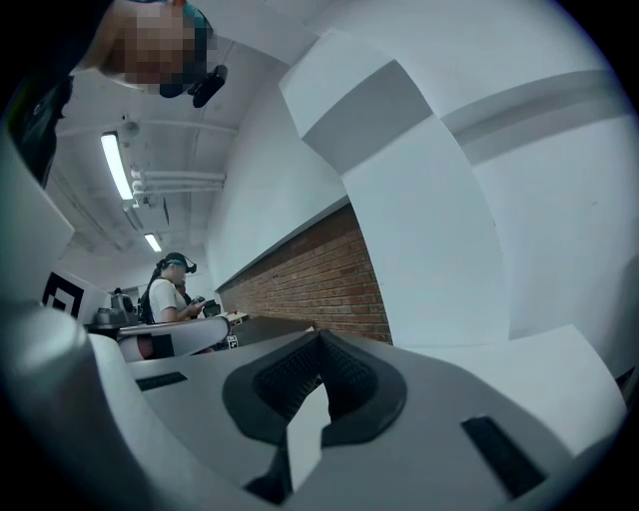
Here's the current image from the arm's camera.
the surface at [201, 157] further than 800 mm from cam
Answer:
yes
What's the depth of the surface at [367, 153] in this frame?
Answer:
The surface at [367, 153] sits about 463 mm away.
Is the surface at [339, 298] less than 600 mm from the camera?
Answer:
no
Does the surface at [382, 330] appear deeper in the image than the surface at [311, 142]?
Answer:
yes
